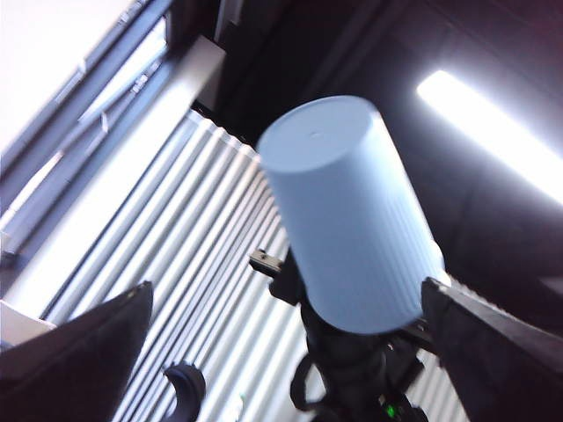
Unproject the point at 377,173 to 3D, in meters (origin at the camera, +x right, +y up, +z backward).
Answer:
(0.047, 0.020, -0.210)

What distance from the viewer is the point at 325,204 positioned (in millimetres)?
212

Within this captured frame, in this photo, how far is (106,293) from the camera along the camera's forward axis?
8.692 feet

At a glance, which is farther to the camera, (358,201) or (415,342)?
(415,342)

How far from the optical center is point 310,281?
9.92 inches

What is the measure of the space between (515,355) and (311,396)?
0.330 meters

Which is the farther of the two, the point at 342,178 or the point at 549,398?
the point at 342,178

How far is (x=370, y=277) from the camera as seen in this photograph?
223 millimetres

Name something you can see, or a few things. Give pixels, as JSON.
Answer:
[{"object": "strip light", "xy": [493, 132]}]

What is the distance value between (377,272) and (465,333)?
115 millimetres

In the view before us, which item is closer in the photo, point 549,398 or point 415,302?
point 549,398

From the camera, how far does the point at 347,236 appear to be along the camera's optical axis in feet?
0.709

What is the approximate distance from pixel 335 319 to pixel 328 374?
111 mm

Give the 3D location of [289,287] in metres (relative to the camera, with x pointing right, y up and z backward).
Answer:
(0.002, -0.063, -0.333)

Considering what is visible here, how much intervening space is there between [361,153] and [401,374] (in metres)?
0.230

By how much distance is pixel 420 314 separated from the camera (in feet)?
0.760

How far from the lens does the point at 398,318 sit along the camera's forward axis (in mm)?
229

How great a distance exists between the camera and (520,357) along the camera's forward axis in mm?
86
